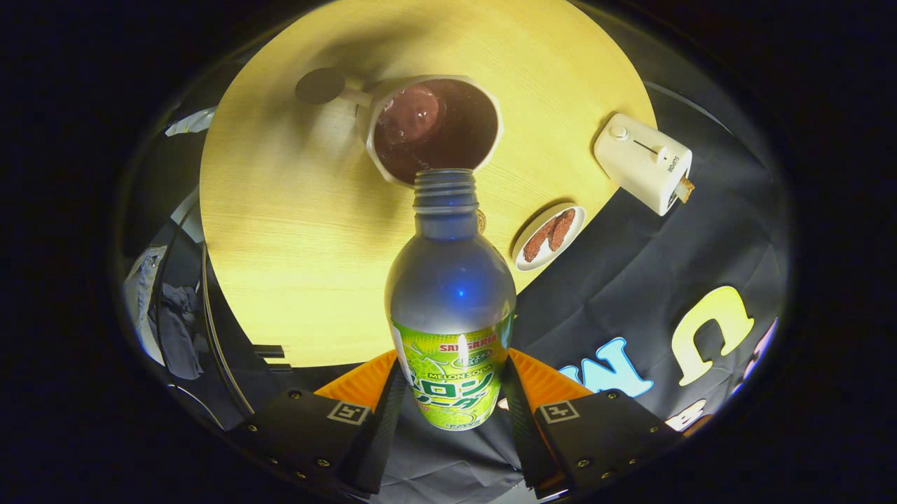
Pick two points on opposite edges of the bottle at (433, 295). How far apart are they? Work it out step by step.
True span ≈ 5.6 cm
Opposite edges: (386, 288), (513, 308)
Span in pixels = √((513 - 386)² + (308 - 288)²) = 129 px
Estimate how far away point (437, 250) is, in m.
0.089
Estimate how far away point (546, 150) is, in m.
0.289
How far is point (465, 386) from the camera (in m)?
0.101
